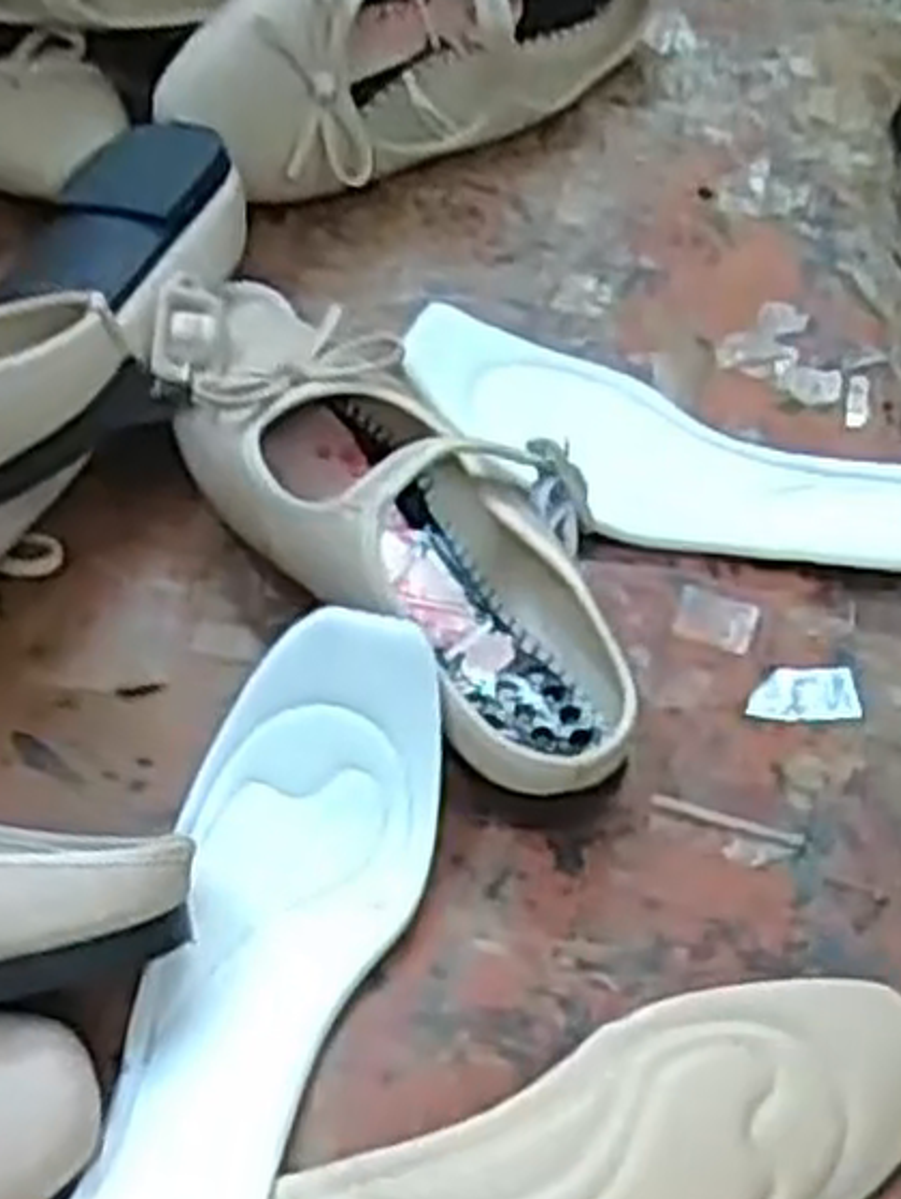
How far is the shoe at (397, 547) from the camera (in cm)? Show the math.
Edges: (173, 282), (631, 740)
Physical size across the line of sight ≈ 21.9 cm
Size in pixels = sqrt((631 - 173)^2 + (740 - 282)^2) = 648 px
Focal length ≈ 1540 px
Depth = focal length * physical size / size in pixels = 1540 * 21.9 / 648 = 52.0 cm
